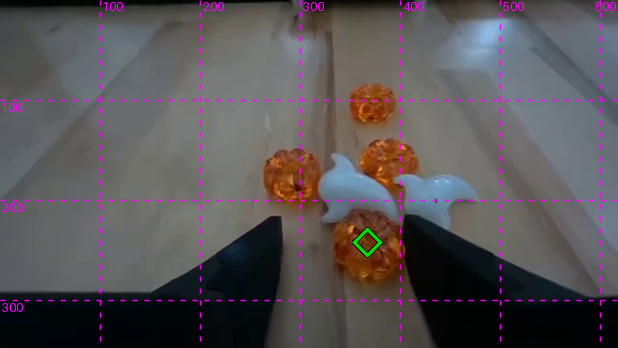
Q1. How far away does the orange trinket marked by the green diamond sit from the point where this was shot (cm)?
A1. Estimated at 10.0 centimeters.

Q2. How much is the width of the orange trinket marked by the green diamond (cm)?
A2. 2.2 centimeters

